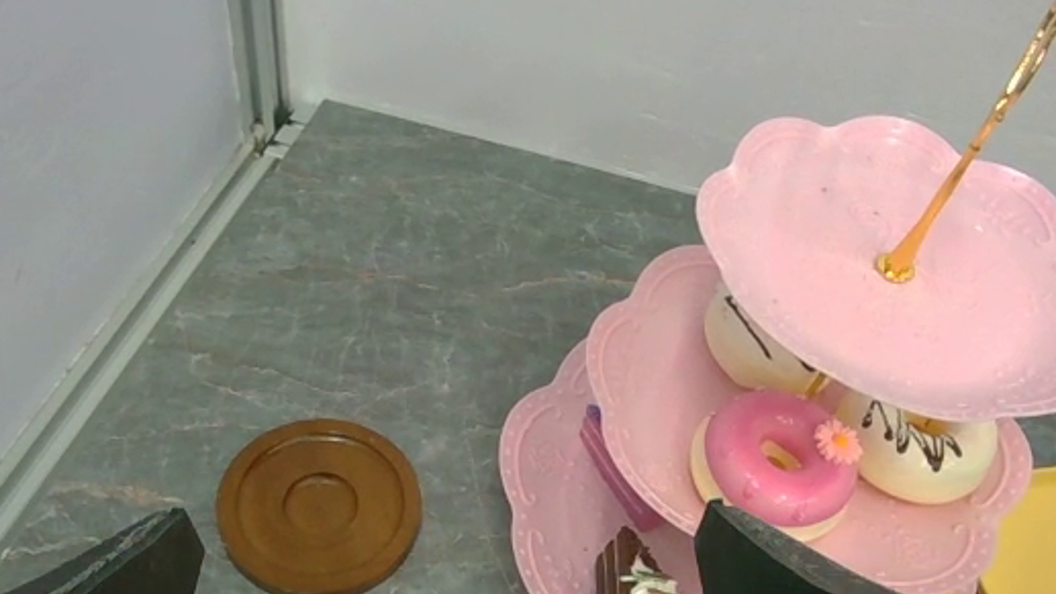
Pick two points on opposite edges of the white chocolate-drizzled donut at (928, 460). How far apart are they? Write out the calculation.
Actual span ≈ 5.7 cm
Opposite edges: (860, 443), (990, 469)
Apparent span = √((990 − 860)² + (469 − 443)²) = 133 px
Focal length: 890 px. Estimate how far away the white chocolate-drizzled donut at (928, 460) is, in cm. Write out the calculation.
Distance = focal length × actual span / apparent span = 890 × 5.7 / 133 = 38.1 cm
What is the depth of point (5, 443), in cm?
53.7
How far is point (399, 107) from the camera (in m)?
0.701
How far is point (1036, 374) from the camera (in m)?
0.305
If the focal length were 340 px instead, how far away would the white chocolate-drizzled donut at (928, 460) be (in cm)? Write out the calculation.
Distance = focal length × actual span / apparent span = 340 × 5.7 / 133 = 14.6 cm
